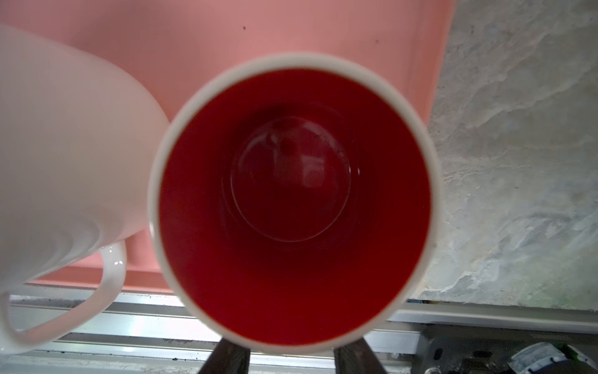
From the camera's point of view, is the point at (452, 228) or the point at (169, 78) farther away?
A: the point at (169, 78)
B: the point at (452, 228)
B
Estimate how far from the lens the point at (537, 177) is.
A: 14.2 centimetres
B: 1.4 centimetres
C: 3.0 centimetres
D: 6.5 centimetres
A
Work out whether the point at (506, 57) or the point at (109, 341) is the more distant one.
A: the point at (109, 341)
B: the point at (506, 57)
A
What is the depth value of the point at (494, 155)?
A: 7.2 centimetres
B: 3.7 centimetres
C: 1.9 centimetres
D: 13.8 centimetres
D
